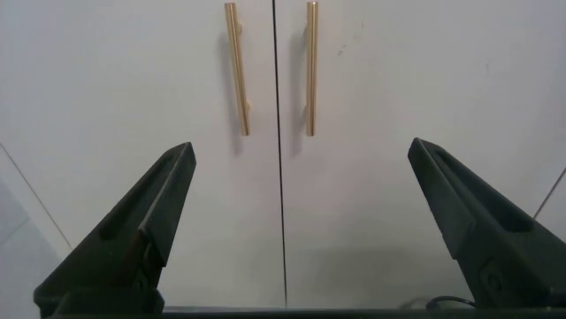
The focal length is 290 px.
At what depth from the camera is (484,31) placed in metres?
0.286

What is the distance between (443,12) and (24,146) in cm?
50.3

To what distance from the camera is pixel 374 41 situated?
0.291m

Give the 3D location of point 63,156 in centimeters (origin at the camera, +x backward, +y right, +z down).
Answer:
(-36.9, -28.0, -0.7)

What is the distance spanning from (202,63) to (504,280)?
30.0 centimetres

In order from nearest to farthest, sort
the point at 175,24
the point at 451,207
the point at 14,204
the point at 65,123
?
the point at 451,207 < the point at 175,24 < the point at 65,123 < the point at 14,204

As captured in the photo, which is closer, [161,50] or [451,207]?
[451,207]

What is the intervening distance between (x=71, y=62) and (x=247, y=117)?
0.629 feet

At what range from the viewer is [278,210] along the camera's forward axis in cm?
43.4

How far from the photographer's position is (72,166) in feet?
1.238

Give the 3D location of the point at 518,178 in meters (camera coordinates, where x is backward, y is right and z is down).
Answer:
(-0.401, 0.339, 0.023)

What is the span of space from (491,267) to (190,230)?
43.6 centimetres

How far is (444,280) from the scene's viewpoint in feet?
1.816

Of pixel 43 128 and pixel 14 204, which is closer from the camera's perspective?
pixel 43 128

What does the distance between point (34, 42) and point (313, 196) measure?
364 millimetres

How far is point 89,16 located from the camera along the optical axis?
27.4cm

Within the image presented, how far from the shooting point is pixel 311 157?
0.376 meters

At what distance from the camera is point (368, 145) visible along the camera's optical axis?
366 millimetres

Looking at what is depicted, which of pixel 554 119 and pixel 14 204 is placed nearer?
pixel 554 119

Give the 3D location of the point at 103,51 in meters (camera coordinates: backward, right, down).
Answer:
(-0.294, -0.181, -0.113)

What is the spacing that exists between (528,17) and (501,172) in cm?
20.5

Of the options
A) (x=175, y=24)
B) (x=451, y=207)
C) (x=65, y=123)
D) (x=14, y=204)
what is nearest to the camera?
(x=451, y=207)

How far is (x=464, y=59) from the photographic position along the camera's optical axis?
0.993 feet
